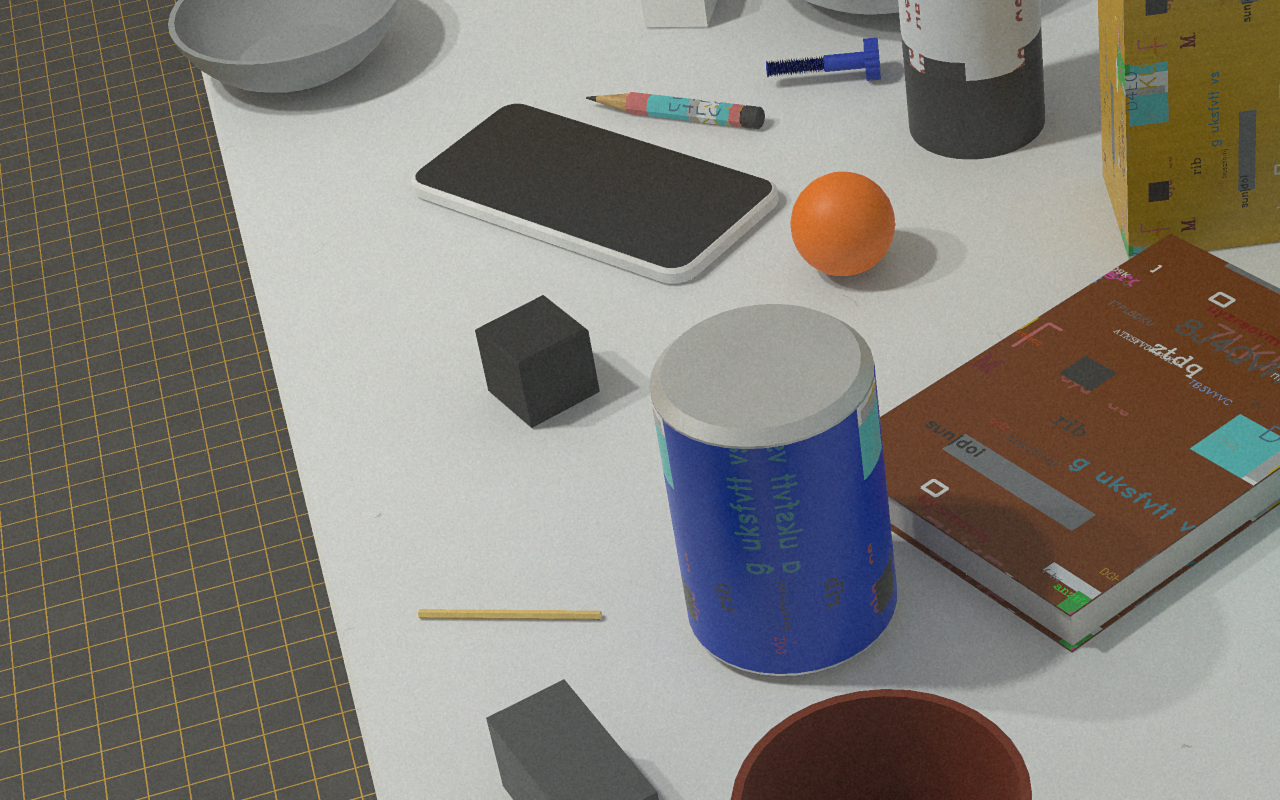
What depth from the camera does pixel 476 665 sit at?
894mm

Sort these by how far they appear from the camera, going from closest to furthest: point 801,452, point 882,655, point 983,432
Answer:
point 801,452, point 882,655, point 983,432

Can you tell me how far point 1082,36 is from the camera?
1.167 meters

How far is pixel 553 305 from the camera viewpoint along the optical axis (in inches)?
39.43

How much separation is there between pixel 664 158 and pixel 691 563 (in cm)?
31.1

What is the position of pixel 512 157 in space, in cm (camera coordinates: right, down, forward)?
(-5.7, -10.9, 113.7)

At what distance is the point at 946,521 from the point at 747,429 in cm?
12.2

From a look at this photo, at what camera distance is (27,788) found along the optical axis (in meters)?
2.018

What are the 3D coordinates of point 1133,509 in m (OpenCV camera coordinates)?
(0.172, 0.038, 0.884)

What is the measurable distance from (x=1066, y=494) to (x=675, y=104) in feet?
1.098

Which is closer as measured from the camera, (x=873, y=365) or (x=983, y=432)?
(x=873, y=365)

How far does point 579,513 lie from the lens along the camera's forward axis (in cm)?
95.1

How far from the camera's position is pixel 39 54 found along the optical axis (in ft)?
9.745

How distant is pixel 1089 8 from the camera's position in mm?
1185

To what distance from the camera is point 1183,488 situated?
889mm

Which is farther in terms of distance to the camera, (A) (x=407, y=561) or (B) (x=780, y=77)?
(B) (x=780, y=77)

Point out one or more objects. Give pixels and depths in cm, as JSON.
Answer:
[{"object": "can", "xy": [777, 487], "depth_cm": 81.1}, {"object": "bowl", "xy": [277, 37], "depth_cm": 126.2}]

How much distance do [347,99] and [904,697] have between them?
0.563 m
